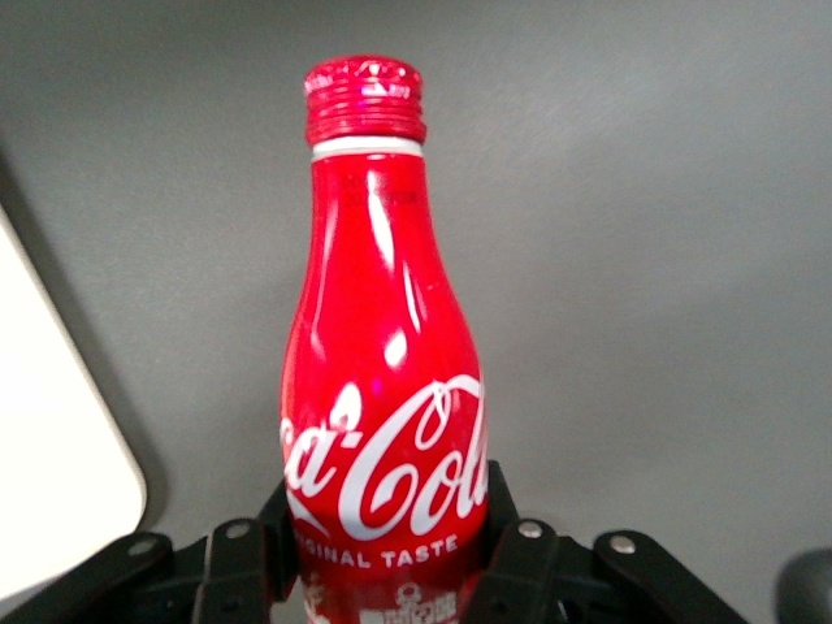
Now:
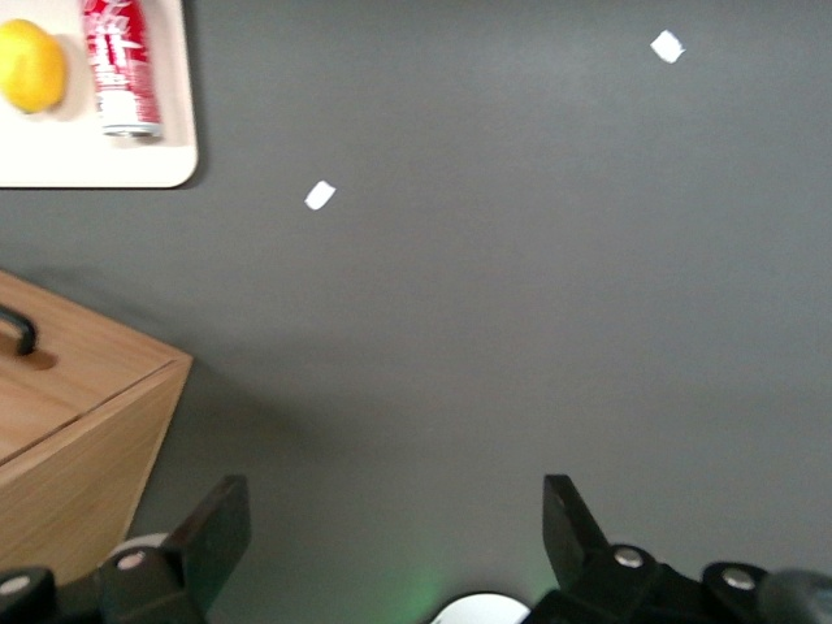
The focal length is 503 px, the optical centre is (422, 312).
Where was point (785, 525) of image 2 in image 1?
out of view
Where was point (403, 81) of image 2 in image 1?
[446, 202]
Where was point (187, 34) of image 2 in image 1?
[48, 278]
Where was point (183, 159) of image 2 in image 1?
[120, 486]
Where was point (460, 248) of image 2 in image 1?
[646, 428]
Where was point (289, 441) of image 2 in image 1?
out of view
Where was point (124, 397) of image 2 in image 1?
out of view
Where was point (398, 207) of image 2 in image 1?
[518, 408]
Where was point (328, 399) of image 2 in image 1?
out of view
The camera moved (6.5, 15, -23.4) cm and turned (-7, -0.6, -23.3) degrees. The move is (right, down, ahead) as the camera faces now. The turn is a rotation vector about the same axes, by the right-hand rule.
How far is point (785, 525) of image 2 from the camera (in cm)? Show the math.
Same point in image 1: out of view, so can't triangulate
Depth by eye: about 61.3 cm
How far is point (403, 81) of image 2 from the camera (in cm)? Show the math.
Same point in image 1: (446, 202)
Lens distortion: small
Corrected for the turn = (446, 202) rotated by (7, 0.6, 23.3) degrees = (508, 158)
Shift in x = 508 - 403 = 105 px
Pixels from centre = 508 - 422 = 86 px
Depth = (focal length * move right - pixels from centre * move ahead) / shift = (503 * 6.5 - 86 * (-23.4)) / 105 = (3269.5 - (-2012.4)) / 105 = 5281.9 / 105 = 50.3 cm
